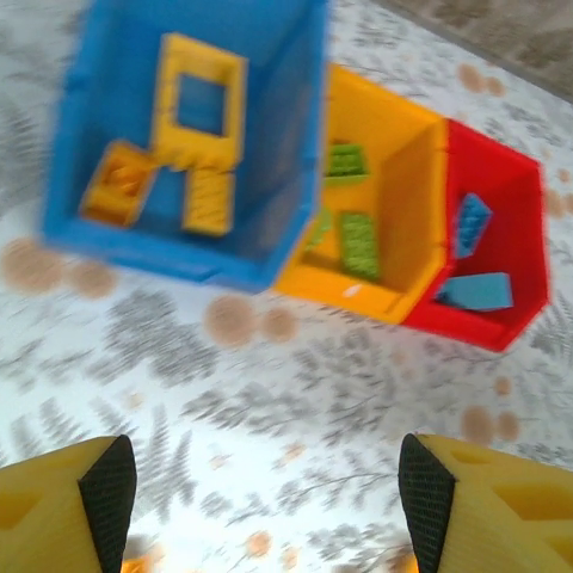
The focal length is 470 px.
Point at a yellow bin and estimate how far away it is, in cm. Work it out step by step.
Pixel: (401, 136)
Edge pixels: (350, 310), (404, 99)
Size in the image = sqrt((404 - 350)**2 + (310 - 99)**2) = 218 px
Actual size ~ 18.1 cm
Depth = focal length * actual size / size in the image = 470 * 18.1 / 218 = 39.0 cm
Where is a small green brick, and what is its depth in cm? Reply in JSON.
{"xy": [356, 226], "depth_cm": 41.7}
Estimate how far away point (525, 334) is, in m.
0.489
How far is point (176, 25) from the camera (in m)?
0.380
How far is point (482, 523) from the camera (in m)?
0.061
